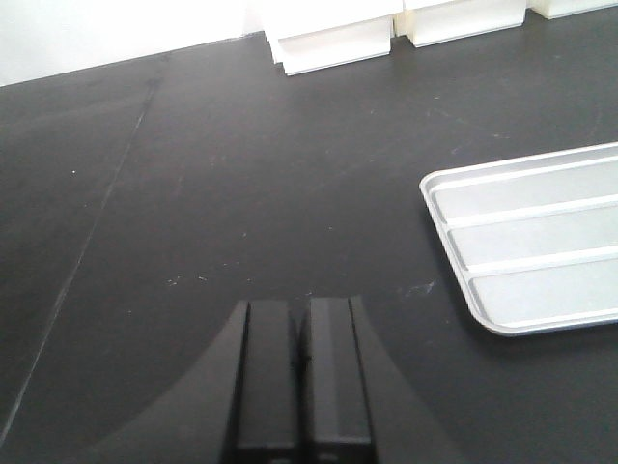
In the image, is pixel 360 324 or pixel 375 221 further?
pixel 375 221

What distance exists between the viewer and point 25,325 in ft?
1.073

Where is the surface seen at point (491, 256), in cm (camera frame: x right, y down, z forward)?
(11.6, 2.8, 29.2)

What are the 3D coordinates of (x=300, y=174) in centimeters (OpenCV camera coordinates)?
(0.0, -3.0, 40.8)

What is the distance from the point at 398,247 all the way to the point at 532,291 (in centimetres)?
8.3

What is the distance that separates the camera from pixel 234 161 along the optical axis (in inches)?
17.60

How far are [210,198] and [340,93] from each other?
202mm

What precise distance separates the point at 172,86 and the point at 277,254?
39.3cm

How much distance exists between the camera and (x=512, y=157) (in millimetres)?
367

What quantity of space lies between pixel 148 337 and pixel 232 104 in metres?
0.325

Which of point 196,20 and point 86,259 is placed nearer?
point 86,259

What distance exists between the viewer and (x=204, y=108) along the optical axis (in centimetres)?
56.0

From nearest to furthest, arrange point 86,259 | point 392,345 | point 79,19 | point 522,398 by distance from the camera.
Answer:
1. point 522,398
2. point 392,345
3. point 86,259
4. point 79,19

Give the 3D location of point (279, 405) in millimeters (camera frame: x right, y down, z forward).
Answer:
(-4, 33, 80)

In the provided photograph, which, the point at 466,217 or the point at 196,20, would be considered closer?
the point at 466,217

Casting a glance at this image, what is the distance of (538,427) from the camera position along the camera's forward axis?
21.1cm

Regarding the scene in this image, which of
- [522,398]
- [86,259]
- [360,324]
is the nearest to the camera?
[360,324]

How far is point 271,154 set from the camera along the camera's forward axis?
0.445m

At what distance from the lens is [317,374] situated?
8.5 centimetres

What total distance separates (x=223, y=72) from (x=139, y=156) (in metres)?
0.202

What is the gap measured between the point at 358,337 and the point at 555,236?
24.6cm

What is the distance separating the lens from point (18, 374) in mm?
294

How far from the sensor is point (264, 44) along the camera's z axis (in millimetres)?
696
